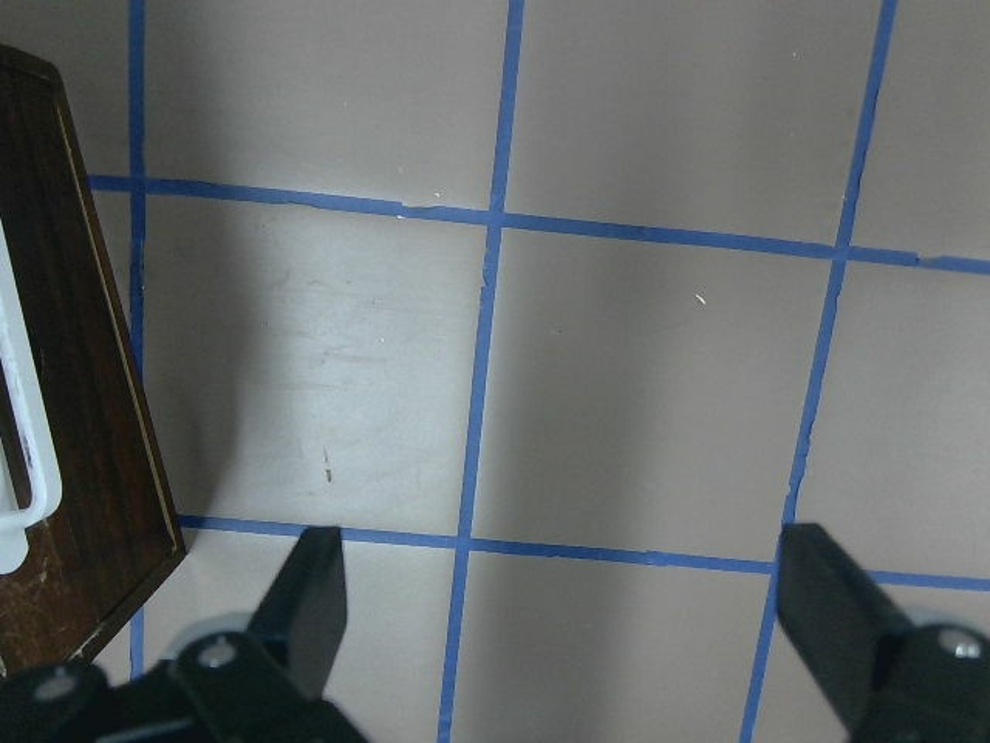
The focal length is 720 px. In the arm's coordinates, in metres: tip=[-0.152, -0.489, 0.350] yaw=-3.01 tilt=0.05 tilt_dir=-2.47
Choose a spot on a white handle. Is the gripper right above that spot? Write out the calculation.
White handle: at (16, 349)
Going straight down, the gripper lands at: (515, 335)
Gap right in the picture ~ -0.230 m
Gap up in the picture ~ 0.021 m
Picture right, in the arm's axes = (cos(yaw), sin(yaw)) = (cos(-3.01), sin(-3.01)) = (-0.991, -0.131)
Picture up, in the arm's axes = (-sin(yaw), cos(yaw)) = (0.131, -0.991)
Move = gap right * picture right + gap up * picture up = -0.230 * (-0.991, -0.131) + 0.021 * (0.131, -0.991) = (0.231, 0.009) m
New position = tip + move = (-0.152, -0.489) + (0.231, 0.009) = (0.079, -0.480) m
Distance to move = sqrt(0.231**2 + 0.009**2) = 0.231 m
Lined up (within 0.02 m)? 0.231 >= 0.02, so no
